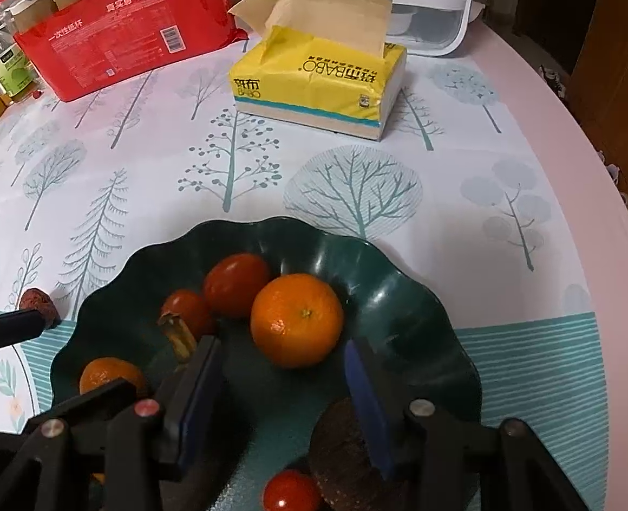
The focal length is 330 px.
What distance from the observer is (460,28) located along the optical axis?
11.05 inches

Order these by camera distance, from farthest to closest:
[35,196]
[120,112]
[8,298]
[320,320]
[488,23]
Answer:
[488,23] → [120,112] → [35,196] → [8,298] → [320,320]

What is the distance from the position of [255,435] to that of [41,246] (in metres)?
0.251

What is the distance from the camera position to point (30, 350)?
178 mm

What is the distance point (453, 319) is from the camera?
18.2 centimetres

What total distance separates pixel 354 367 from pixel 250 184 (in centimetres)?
17.1

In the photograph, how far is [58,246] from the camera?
223 millimetres

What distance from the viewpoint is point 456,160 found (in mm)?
242

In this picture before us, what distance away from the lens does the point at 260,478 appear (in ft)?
0.456

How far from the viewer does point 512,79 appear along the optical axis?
0.307 meters

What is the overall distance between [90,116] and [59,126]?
0.060m

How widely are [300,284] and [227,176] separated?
0.428 ft

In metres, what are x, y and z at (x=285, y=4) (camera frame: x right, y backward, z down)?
(-0.017, -0.202, -0.195)

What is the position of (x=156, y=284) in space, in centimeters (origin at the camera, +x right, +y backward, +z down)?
(-9.4, -18.2, 1.7)

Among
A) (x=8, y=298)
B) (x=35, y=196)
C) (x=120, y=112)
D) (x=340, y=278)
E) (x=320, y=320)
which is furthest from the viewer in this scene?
(x=120, y=112)

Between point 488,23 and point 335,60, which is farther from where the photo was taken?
point 488,23

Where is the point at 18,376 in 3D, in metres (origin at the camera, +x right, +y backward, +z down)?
(-0.227, -0.167, 0.095)

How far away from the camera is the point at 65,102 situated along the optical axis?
351 millimetres

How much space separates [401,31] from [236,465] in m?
0.432

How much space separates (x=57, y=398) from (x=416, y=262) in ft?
0.788

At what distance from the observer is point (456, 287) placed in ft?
0.628

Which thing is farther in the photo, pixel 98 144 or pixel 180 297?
pixel 98 144
